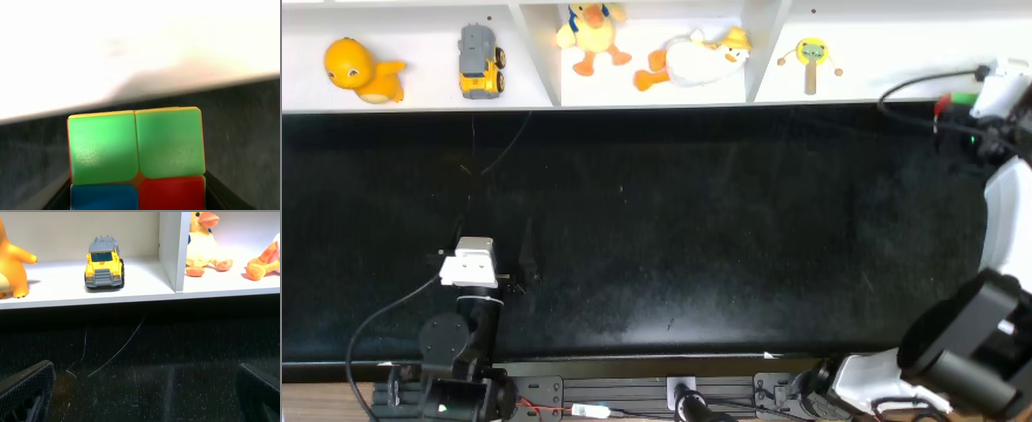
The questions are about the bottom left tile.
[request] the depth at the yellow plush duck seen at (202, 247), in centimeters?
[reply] Approx. 35.4 cm.
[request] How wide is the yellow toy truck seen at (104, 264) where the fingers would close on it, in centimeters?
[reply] Approx. 5.6 cm.
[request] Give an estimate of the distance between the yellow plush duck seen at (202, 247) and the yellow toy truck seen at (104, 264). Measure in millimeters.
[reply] Approx. 192 mm.
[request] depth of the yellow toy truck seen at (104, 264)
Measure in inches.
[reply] Approx. 11.3 in.
